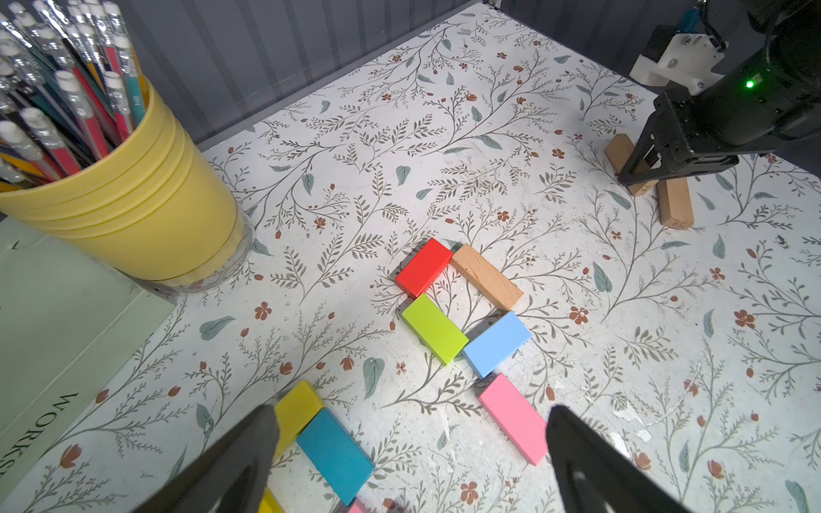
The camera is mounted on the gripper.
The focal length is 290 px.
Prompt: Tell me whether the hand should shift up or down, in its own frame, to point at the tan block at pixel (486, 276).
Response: In the tool frame, the vertical direction toward the tan block at pixel (486, 276) is down.

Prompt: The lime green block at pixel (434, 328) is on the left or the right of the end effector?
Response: right

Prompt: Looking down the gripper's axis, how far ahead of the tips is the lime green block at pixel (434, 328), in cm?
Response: About 14.7 cm along the axis.

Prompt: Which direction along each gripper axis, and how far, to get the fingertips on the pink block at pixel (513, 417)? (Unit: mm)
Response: You'd move 85 mm right, 129 mm down and 91 mm forward.

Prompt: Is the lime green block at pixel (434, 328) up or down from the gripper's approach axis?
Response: Move down.

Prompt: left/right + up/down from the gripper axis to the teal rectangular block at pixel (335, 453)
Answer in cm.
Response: Move 5.8 cm left and 14.2 cm down.

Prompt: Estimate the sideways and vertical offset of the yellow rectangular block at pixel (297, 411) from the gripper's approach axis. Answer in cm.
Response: It's 9.2 cm left and 12.6 cm down.

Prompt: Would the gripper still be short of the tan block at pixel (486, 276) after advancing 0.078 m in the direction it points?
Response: Yes

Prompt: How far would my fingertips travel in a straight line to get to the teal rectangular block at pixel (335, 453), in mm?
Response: Looks like 170 mm.

